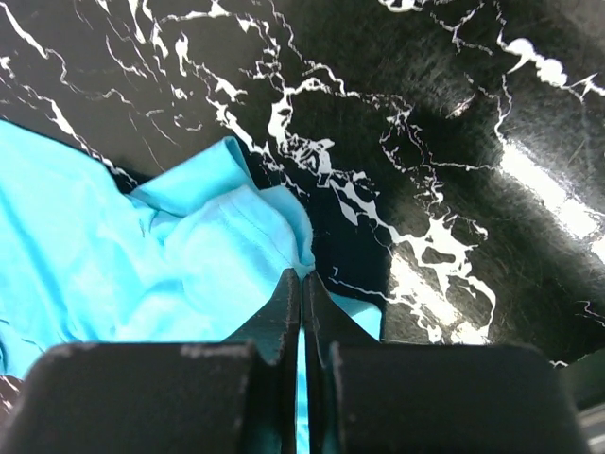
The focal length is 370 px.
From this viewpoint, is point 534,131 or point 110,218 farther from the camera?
point 110,218

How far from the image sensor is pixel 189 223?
0.238 metres

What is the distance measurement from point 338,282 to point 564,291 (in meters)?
0.122

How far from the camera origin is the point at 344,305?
0.757 feet

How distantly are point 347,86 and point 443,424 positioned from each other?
19.0 cm

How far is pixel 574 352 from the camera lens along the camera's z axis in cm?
19.3

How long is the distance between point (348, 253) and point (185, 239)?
10.6 cm

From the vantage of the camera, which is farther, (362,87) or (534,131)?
(362,87)

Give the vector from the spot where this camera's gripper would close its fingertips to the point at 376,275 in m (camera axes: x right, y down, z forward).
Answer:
(0.044, 0.008, 0.076)

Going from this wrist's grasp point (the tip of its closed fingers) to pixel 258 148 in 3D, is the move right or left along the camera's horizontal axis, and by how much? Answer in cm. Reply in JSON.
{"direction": "left", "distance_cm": 2.8}

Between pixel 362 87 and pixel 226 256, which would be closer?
pixel 362 87

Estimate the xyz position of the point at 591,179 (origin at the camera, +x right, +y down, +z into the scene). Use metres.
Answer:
(0.129, -0.023, 0.166)

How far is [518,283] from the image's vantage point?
19.3 cm

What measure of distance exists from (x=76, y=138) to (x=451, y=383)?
1.109 ft

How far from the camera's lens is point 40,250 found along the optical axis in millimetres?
359

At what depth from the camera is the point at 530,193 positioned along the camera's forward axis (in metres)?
0.177

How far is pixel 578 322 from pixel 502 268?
0.045 m

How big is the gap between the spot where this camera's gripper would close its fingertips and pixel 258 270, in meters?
0.063

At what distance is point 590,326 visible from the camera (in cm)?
18.6

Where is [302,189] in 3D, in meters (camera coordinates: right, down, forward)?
(-0.002, -0.025, 0.226)

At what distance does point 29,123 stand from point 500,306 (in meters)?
0.382

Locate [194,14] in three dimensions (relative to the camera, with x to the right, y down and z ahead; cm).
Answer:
(-6.6, -12.8, 21.7)

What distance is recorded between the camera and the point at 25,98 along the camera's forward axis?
0.302 meters

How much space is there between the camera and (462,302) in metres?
0.209

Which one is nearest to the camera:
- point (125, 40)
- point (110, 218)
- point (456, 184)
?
point (456, 184)

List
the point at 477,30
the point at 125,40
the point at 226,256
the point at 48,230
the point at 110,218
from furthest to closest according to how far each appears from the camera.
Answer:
the point at 48,230, the point at 110,218, the point at 125,40, the point at 226,256, the point at 477,30

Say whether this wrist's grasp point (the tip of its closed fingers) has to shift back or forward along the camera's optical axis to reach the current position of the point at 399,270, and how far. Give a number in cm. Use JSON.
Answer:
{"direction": "forward", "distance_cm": 6.9}
